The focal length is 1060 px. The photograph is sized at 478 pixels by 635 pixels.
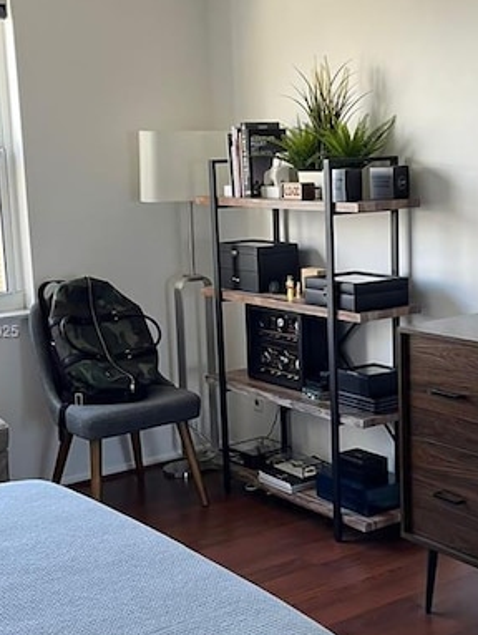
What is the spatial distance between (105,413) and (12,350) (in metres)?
0.64

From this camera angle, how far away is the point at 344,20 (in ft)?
13.3

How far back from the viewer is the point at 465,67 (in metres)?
3.57

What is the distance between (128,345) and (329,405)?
0.92 metres

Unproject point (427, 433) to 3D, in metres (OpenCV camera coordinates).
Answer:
(0.58, 0.36, 3.18)

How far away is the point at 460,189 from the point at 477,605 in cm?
142

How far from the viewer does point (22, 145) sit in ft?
14.4

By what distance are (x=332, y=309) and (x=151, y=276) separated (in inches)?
50.9

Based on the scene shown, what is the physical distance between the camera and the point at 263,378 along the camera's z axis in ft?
14.5

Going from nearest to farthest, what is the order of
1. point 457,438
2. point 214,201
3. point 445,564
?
point 457,438, point 445,564, point 214,201

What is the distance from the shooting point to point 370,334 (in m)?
4.13

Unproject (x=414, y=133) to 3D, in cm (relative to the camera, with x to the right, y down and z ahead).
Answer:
(64, -67, 382)

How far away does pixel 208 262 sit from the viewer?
4935 millimetres

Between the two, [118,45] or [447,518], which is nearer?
[447,518]

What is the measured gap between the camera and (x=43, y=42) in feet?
14.4

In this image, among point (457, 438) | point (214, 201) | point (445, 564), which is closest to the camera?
point (457, 438)

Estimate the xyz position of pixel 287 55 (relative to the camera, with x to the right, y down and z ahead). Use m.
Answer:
(0.21, -1.08, 4.38)

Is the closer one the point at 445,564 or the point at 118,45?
the point at 445,564

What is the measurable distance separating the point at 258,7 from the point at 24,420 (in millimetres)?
2002

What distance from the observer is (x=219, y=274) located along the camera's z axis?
4383 millimetres

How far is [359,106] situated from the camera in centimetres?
405

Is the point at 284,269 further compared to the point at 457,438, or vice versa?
the point at 284,269

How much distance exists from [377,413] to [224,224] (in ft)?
4.81
